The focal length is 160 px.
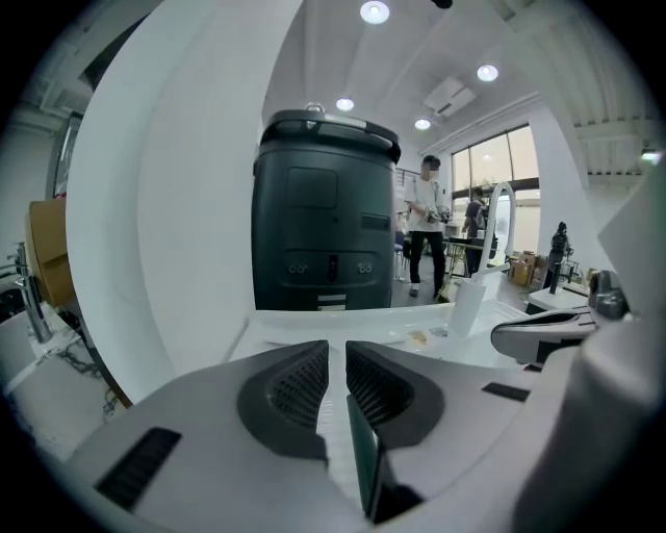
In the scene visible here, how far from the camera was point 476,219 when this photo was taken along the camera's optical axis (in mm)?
1830

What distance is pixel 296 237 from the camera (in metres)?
0.463

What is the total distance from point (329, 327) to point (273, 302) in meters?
0.281

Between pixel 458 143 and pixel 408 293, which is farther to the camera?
pixel 458 143

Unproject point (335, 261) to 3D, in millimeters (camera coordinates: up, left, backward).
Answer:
(8, -5, -501)

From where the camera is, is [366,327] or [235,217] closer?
[235,217]

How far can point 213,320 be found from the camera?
0.163 metres

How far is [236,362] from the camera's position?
67 mm

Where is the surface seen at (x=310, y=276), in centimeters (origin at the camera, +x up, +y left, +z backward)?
(-3.8, 7.4, -49.3)

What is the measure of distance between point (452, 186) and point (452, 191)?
0.536ft

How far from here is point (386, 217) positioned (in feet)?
1.732

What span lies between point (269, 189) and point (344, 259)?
32.3cm

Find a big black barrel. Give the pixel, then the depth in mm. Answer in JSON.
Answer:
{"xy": [327, 207], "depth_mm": 460}

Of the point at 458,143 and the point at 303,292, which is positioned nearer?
the point at 303,292

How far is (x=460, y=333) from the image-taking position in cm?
26.8

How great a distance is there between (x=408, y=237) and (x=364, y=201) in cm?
147.4

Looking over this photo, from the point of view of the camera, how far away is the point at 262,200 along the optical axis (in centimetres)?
43.8

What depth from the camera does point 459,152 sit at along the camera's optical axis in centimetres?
402.0
